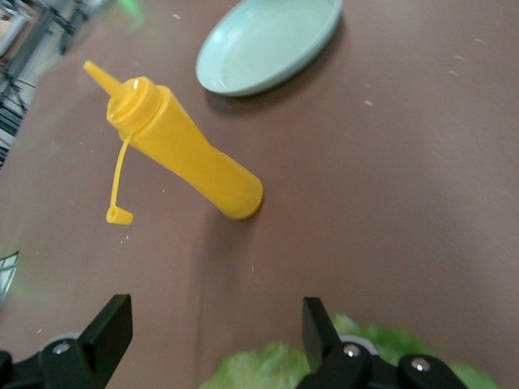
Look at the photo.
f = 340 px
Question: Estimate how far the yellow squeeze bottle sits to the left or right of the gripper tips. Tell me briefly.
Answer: Just about 4.9 centimetres to the left.

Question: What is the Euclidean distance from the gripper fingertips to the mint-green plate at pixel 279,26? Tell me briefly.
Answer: approx 38.5 centimetres

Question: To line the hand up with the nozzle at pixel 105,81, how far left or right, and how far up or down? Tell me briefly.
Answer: Correction is 7.3 centimetres to the left and 11.7 centimetres up.

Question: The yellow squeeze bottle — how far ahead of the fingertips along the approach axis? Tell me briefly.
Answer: It's 6.1 centimetres.

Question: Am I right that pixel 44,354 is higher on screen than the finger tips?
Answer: No.

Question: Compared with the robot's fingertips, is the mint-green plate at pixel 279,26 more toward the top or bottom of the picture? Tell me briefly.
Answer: The mint-green plate at pixel 279,26 is nearer the top of the picture than the robot's fingertips.

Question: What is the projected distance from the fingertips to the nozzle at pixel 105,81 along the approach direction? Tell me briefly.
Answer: 6.0 centimetres.

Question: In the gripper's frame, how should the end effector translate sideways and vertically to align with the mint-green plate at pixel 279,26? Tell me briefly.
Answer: You'd move 6.2 centimetres to the right and 23.0 centimetres up.

